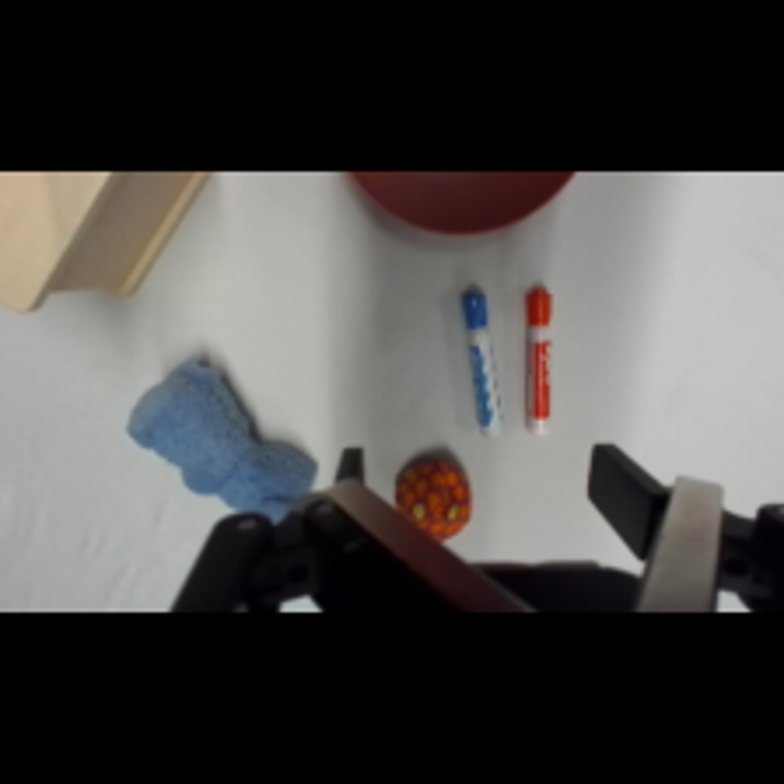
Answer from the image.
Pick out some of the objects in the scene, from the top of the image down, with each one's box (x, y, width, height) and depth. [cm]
- red bowl: [354, 172, 220, 62]; 31.2 cm
- beige plastic container: [0, 172, 210, 140]; 22.8 cm
- red marker: [528, 287, 25, 147]; 33.5 cm
- blue marker: [462, 287, 38, 151]; 35.1 cm
- blue cloth: [130, 360, 188, 162]; 30.5 cm
- orange patterned ball: [396, 458, 76, 84]; 34.5 cm

